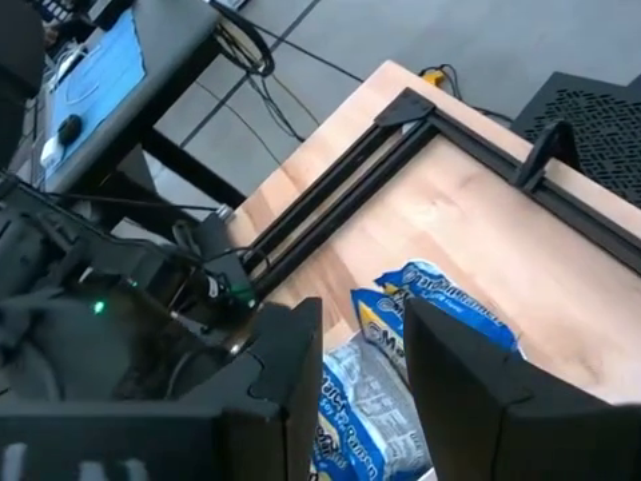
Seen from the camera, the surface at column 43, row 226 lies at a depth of 1.0 feet.
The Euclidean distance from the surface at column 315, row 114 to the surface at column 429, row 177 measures 5.3 feet.
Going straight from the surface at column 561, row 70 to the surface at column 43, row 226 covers 5.2 feet.
